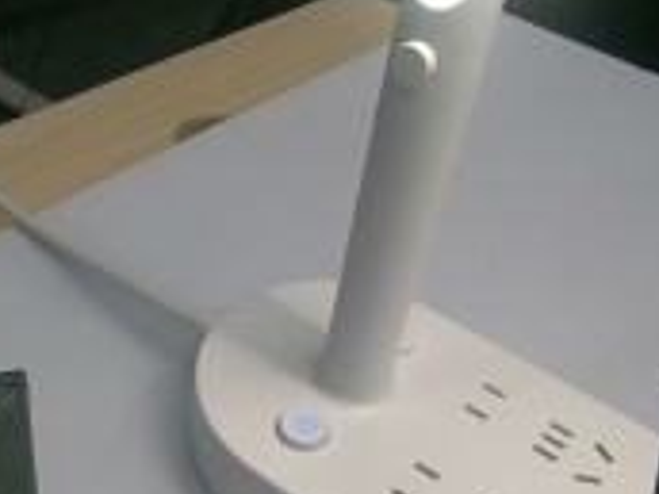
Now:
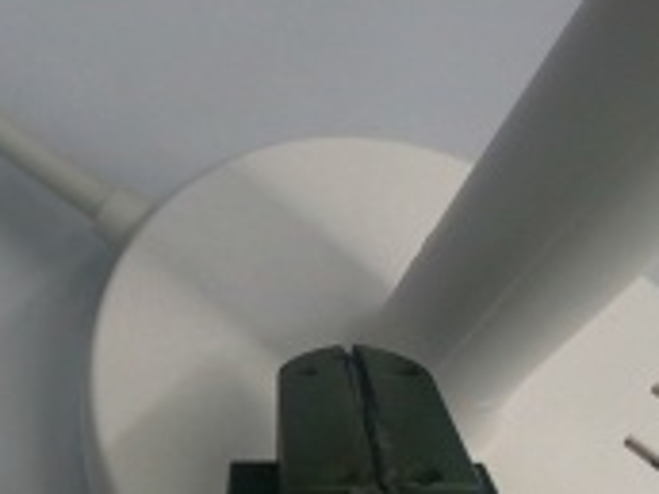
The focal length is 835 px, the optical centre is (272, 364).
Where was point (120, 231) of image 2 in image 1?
[205, 328]
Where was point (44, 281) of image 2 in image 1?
[168, 365]
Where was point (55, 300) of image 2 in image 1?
[174, 373]
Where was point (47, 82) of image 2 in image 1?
[167, 274]
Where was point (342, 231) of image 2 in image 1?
[317, 320]
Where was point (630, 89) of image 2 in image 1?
[371, 218]
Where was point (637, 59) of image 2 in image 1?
[370, 208]
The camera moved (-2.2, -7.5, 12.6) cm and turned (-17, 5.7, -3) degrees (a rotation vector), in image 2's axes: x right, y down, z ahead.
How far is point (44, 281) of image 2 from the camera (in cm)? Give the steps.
Same point in image 1: (168, 365)
Lens distortion: small
With the camera's turn undone = (168, 365) rotated by (17, -5.7, 3) degrees = (82, 99)
Disparity in y = 99 - 281 = -182 px
Pixels from centre = 99 - 364 = -265 px
Depth = (focal length * move down - pixels from centre * move ahead) / disparity = (835 * (-7.5) - (-265) * 12.6) / (-182) = (-6262.5 - (-3339)) / (-182) = -2923.5 / (-182) = 16.1 cm
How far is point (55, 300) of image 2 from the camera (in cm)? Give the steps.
Same point in image 1: (174, 373)
Lens distortion: small
With the camera's turn undone = (174, 373) rotated by (17, -5.7, 3) degrees = (88, 108)
Disparity in y = 108 - 300 = -192 px
Pixels from centre = 108 - 364 = -256 px
Depth = (focal length * move down - pixels from centre * move ahead) / disparity = (835 * (-7.5) - (-256) * 12.6) / (-192) = (-6262.5 - (-3225.6)) / (-192) = -3036.9 / (-192) = 15.8 cm
